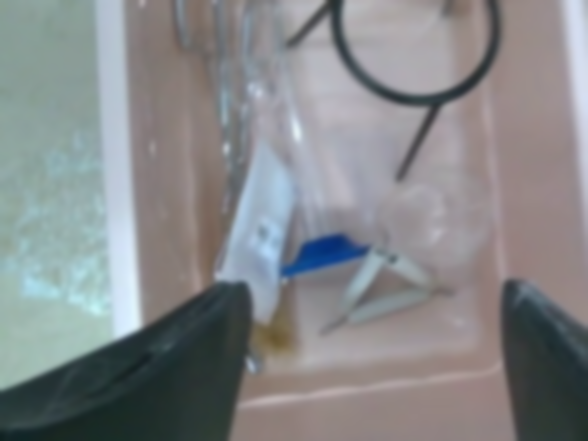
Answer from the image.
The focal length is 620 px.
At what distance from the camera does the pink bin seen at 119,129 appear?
About 26.1cm.
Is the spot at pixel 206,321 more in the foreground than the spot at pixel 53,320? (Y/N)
Y.
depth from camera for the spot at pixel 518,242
That's 33.7cm.
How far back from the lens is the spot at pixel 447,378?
Depth: 36.1cm.
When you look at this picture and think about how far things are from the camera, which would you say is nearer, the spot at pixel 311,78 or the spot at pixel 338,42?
The spot at pixel 338,42.
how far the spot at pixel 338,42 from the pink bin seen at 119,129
Around 10.2cm.
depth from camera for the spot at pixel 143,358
The camera is 10.0cm from the spot at pixel 143,358.
